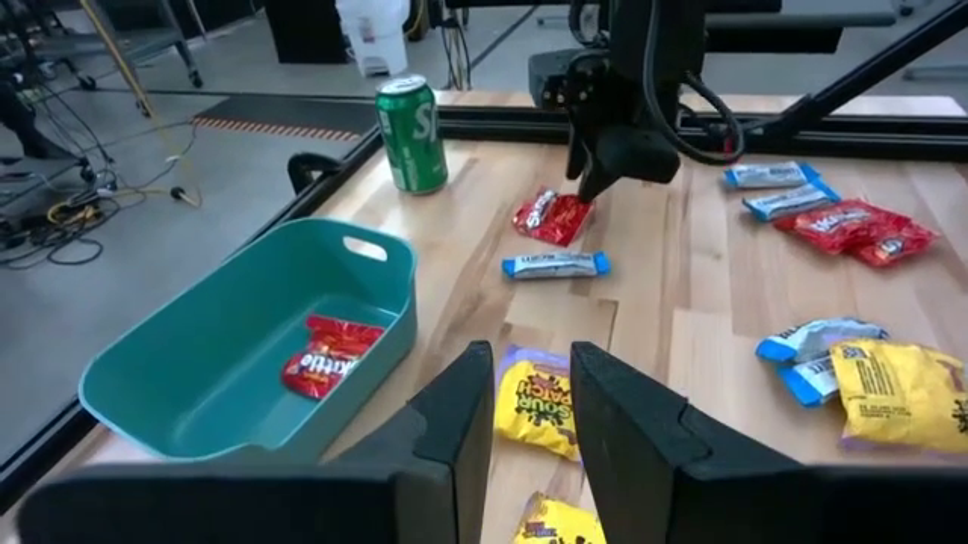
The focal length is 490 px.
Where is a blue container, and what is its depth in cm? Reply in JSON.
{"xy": [183, 387], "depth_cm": 35.9}
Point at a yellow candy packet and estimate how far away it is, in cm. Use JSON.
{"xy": [533, 407], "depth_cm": 32.0}
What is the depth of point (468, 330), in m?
0.41
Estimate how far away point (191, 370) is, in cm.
36.3
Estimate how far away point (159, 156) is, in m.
2.98
